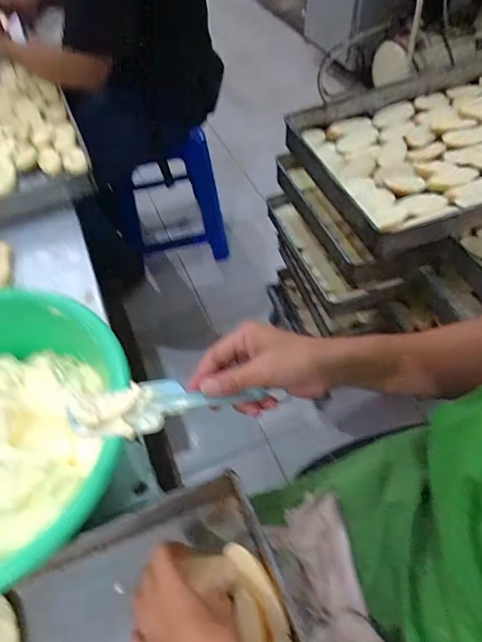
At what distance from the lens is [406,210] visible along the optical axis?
2.424 feet

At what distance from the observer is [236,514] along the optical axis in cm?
43.4

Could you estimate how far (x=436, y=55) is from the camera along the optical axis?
74.60 inches

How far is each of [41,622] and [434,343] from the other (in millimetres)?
438

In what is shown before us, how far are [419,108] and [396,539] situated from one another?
0.839 metres

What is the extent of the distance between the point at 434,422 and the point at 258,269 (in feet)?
3.951

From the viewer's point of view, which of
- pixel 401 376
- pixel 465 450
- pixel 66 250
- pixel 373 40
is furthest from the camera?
pixel 373 40

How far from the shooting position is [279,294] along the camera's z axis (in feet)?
4.068

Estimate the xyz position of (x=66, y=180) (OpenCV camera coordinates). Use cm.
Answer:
(-29.8, -23.8, 71.2)

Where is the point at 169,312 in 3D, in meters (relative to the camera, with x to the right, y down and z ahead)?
(-0.230, -0.027, 1.332)

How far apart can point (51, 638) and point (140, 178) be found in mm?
1413

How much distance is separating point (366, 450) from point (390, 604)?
0.153m

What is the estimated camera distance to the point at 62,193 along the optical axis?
0.718 meters

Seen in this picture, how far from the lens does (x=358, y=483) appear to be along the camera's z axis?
46.2cm

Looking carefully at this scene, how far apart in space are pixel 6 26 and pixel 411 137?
100.1cm

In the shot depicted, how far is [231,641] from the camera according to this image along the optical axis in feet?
0.965

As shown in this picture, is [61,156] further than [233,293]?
No

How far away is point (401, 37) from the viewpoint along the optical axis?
178.7 cm

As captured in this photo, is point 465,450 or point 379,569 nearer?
point 465,450

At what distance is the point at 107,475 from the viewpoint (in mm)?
340

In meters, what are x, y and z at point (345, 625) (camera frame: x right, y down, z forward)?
(0.094, 0.277, 0.385)

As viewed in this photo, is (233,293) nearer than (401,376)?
No

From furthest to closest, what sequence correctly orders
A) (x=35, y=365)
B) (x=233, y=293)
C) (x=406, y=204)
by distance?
(x=233, y=293)
(x=406, y=204)
(x=35, y=365)
